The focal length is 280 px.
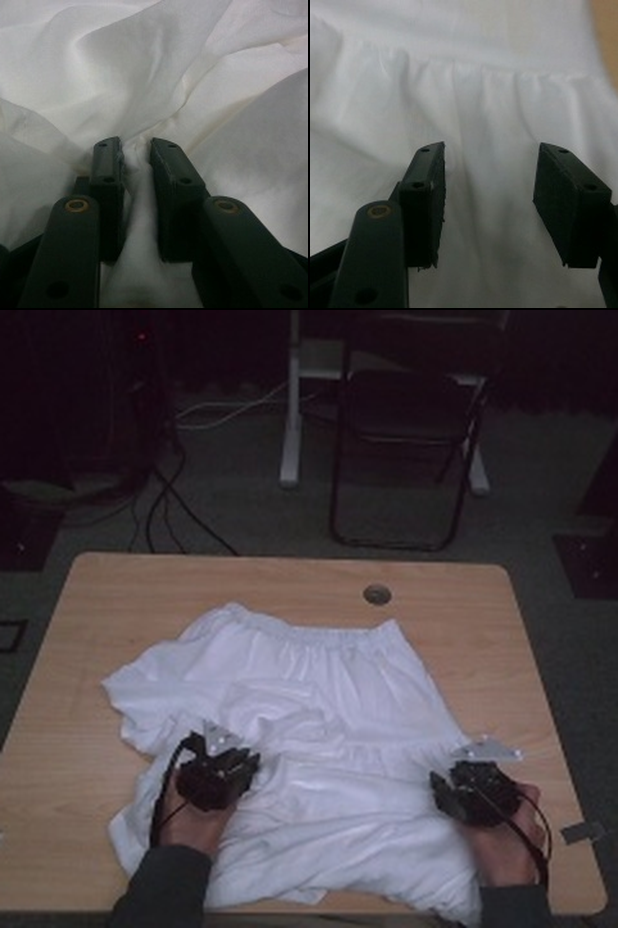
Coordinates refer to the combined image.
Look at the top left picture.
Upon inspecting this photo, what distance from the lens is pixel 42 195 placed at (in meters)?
0.10

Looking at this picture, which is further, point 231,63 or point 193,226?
point 231,63

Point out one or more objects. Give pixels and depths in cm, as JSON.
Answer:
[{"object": "white cloth", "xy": [30, 63], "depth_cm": 13.2}]

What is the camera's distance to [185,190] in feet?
0.25

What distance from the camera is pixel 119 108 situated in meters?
0.12

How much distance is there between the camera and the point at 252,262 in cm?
5.7

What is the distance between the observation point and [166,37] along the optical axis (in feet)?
0.46

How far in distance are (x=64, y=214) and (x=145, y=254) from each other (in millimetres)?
30

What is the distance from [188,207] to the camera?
0.256 feet

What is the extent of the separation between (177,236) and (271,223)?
0.180 ft

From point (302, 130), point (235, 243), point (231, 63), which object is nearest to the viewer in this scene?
point (235, 243)

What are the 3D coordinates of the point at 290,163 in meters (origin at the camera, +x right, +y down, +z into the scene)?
(0.056, 0.004, 0.125)

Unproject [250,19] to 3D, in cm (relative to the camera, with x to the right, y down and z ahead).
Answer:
(5.5, -7.7, 17.0)

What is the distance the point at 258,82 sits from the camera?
0.15m

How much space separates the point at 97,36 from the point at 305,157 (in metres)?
0.11

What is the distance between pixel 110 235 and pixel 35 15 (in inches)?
4.86

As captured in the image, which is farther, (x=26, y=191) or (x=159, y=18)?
(x=159, y=18)

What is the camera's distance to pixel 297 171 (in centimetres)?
12.4
